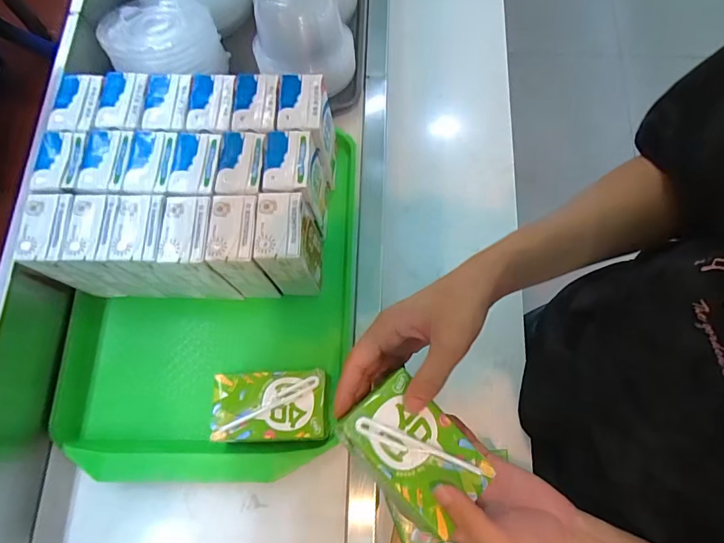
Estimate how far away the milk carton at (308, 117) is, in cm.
45.3
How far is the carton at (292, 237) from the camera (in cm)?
42.8
